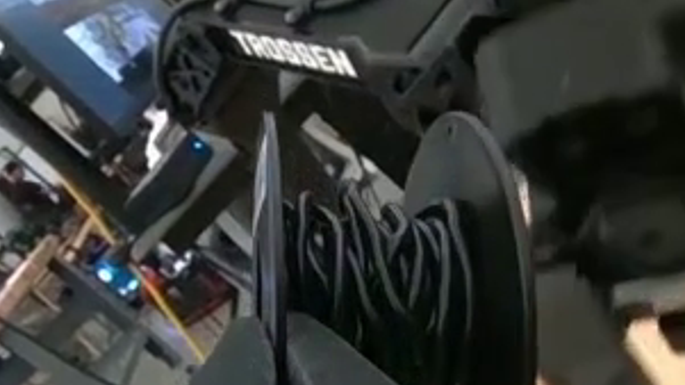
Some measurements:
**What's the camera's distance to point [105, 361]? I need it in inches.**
126.8 in

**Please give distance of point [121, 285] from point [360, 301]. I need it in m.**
3.481 m

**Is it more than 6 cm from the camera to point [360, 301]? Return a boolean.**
True

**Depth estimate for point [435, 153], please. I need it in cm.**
14.4 cm

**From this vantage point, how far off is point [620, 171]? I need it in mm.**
218 mm

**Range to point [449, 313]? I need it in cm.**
13.0 cm

